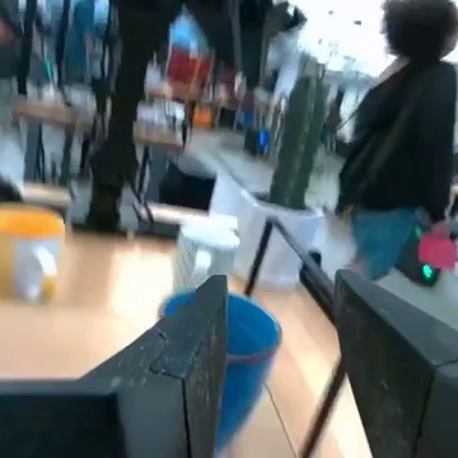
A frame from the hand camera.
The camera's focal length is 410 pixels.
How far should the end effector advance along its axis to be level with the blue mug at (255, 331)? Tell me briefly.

Approx. 17.6 centimetres.

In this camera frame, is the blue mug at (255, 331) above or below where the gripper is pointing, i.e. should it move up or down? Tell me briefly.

Needs to go down.

